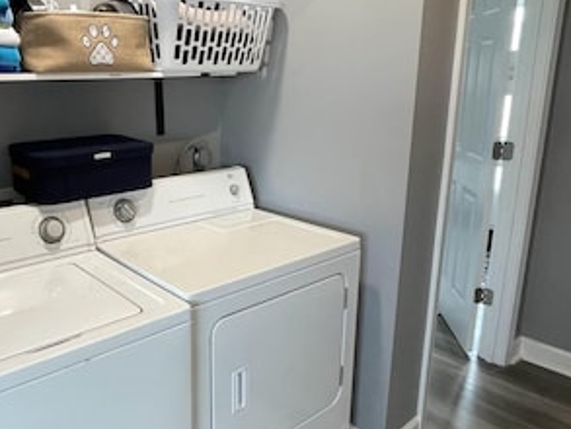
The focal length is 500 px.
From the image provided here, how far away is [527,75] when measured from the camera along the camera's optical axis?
2.41 metres

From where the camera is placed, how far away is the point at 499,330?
8.98 ft

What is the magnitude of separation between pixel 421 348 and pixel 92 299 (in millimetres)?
1323

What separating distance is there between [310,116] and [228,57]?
0.37m

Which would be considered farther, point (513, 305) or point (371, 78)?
point (513, 305)

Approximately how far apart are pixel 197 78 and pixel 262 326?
1153 millimetres

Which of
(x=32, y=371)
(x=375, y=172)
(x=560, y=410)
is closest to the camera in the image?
(x=32, y=371)

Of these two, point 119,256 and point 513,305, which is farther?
point 513,305

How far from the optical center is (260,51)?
1881 mm

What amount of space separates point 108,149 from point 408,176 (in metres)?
0.97

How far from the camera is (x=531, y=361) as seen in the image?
9.28 ft

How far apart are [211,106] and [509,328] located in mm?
1807

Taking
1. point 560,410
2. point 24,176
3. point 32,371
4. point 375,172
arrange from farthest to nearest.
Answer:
point 560,410 > point 375,172 > point 24,176 > point 32,371

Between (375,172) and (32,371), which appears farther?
(375,172)

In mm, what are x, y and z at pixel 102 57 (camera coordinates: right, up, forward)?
(-550, 469, 1375)

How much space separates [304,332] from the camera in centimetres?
160

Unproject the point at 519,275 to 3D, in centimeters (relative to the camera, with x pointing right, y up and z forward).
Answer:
(106, -28, 266)

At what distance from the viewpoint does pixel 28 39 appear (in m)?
1.26

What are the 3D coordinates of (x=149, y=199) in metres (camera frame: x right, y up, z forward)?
(-0.51, 0.06, 1.74)

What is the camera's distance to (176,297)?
4.07 ft

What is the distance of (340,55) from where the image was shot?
1757 millimetres

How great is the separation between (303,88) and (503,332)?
1649mm

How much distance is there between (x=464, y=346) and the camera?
9.46 feet
